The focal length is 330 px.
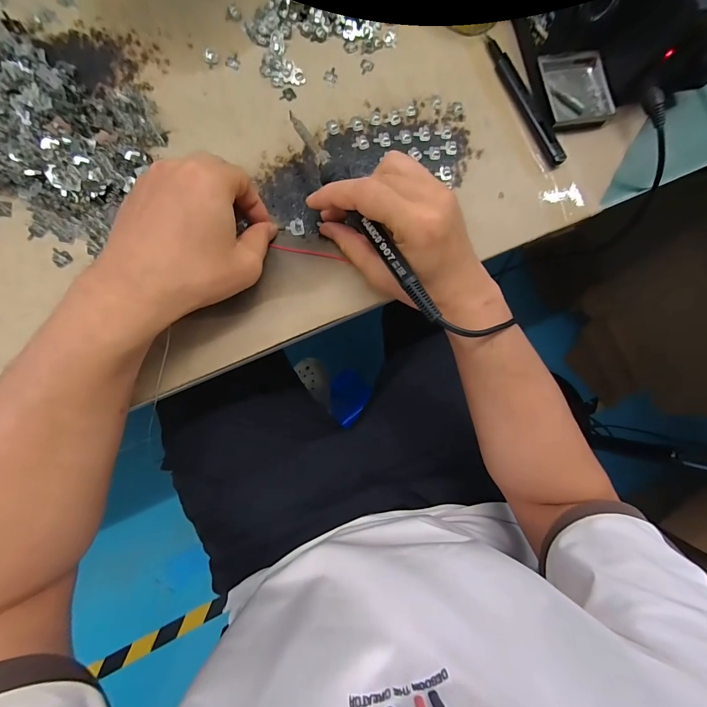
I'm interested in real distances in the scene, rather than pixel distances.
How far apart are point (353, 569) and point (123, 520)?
908 millimetres

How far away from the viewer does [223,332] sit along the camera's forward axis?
27.3 cm

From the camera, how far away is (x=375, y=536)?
1.048 feet

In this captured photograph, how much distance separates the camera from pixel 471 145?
1.033 ft

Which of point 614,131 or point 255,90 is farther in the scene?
point 614,131

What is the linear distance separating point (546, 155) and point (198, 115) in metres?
0.321

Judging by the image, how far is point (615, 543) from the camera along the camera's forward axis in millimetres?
249

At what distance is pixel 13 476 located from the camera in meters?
0.194

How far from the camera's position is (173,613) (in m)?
0.922

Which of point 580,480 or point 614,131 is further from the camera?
point 614,131

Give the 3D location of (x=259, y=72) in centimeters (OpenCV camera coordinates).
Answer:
(-8.4, -25.2, 29.7)

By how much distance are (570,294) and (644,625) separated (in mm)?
1044

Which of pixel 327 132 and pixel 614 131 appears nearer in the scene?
pixel 327 132

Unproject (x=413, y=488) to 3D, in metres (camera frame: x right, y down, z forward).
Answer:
(0.069, 0.157, 0.385)

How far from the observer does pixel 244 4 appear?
29.6 centimetres

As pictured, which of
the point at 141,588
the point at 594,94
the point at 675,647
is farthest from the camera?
the point at 141,588

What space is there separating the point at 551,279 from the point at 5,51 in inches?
47.21

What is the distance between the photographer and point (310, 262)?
0.285 meters

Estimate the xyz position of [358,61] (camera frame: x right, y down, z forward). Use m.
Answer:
(0.005, -0.274, 0.311)

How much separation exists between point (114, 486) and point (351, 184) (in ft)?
3.343

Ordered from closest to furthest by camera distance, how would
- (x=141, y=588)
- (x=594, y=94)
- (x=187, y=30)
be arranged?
1. (x=187, y=30)
2. (x=594, y=94)
3. (x=141, y=588)

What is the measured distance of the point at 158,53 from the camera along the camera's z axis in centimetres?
28.5

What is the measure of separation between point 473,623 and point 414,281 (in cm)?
23.2
